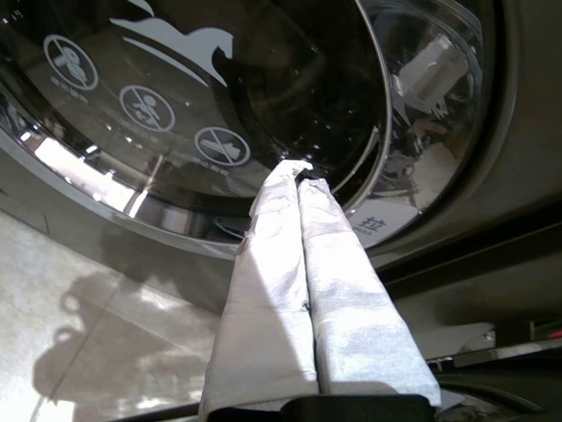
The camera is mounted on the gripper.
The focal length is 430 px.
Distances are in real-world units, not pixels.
The spot at pixel (308, 41) is how far from the spot at pixel (423, 33)? Round it.
Answer:
~6 cm
Measure how much further back the spot at pixel (56, 217) is relative to the spot at pixel (423, 33). Round it.
Answer:
That's about 46 cm.
The spot at pixel (69, 271) further away than the spot at pixel (84, 227)? Yes or no?
Answer:
Yes
Which lies at the greater depth: the spot at pixel (308, 41) or the spot at pixel (92, 254)?
Answer:
The farther one is the spot at pixel (92, 254).
depth of the spot at pixel (200, 311)
Round it.
Answer:
Roughly 90 cm from the viewpoint.
